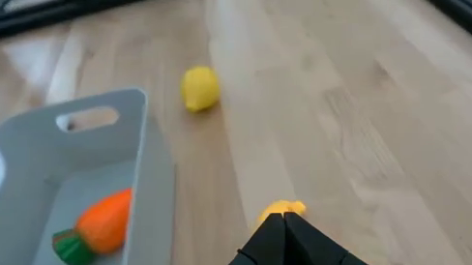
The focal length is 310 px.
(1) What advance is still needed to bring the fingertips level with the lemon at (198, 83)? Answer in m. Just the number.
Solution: 0.244
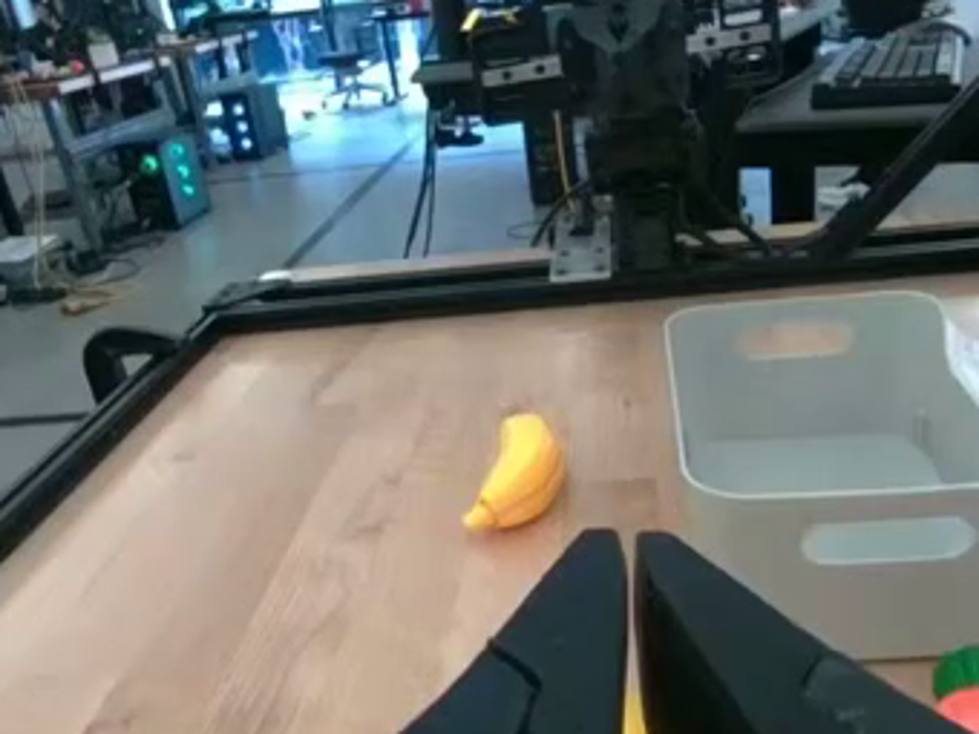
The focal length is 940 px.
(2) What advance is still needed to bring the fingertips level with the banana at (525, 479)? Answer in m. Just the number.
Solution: 0.329
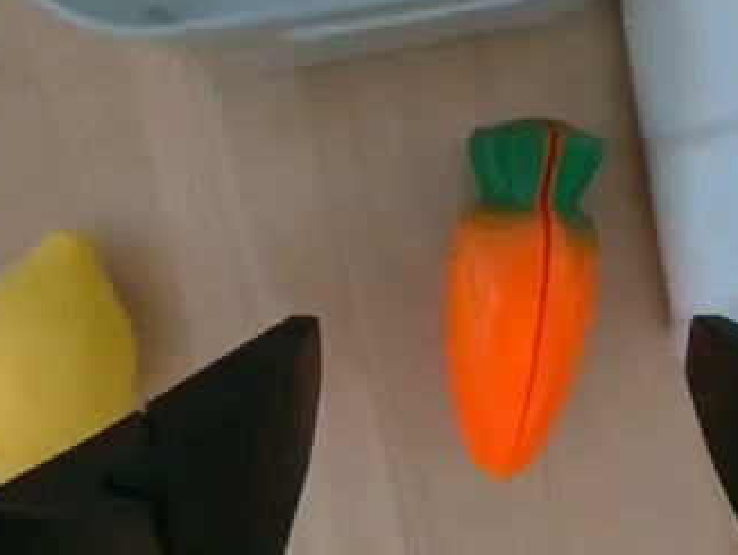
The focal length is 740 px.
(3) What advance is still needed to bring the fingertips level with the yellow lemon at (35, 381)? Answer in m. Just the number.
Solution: 0.044
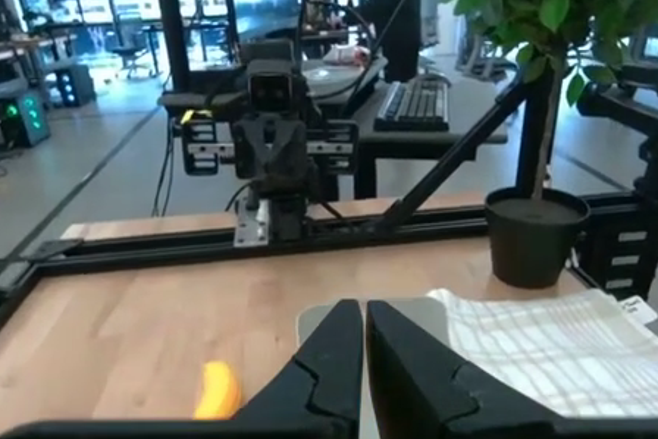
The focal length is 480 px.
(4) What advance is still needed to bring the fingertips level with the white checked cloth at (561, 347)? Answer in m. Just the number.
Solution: 0.311
